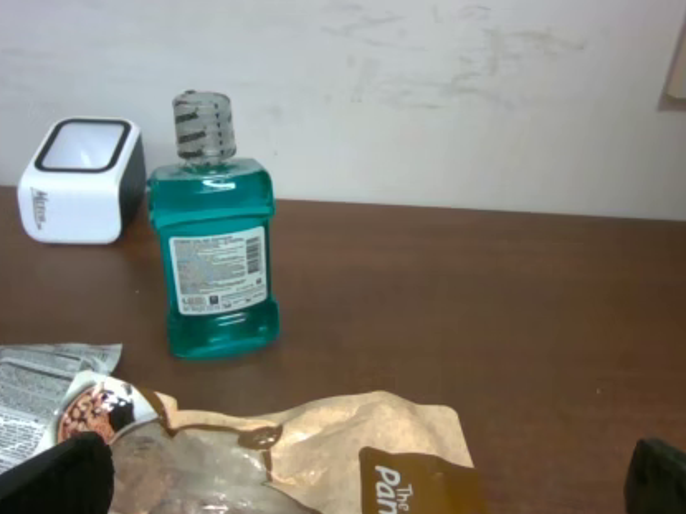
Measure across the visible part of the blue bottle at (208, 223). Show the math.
Actual span ≈ 7.0 cm
Opposite edges: (153, 226), (271, 221)
Span in the image = √((271 - 153)² + (226 - 221)²) = 118 px
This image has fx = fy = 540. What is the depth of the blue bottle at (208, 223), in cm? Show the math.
Depth = focal length · actual span / span in the image = 540 · 7.0 / 118 = 32.0 cm
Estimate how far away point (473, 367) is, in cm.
38.4
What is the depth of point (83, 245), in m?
0.505
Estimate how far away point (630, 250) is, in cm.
57.0
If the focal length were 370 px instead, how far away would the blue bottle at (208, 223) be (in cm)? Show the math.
Depth = focal length · actual span / span in the image = 370 · 7.0 / 118 = 21.9 cm
